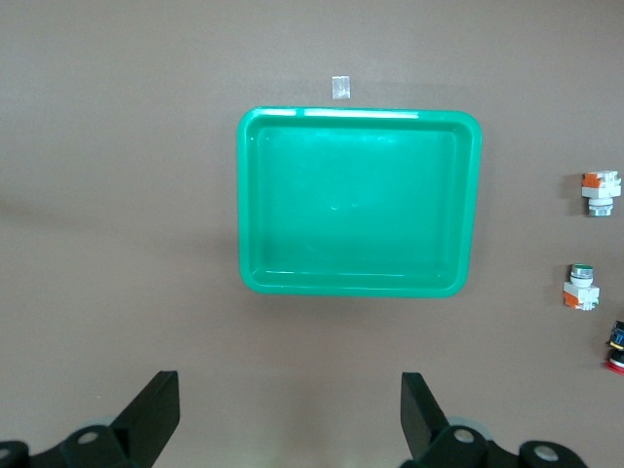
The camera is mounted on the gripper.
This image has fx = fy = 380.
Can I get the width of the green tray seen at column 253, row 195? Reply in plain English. The green tray seen at column 253, row 195: about 33 cm.
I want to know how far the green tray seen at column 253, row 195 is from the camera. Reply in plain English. Approximately 55 cm.
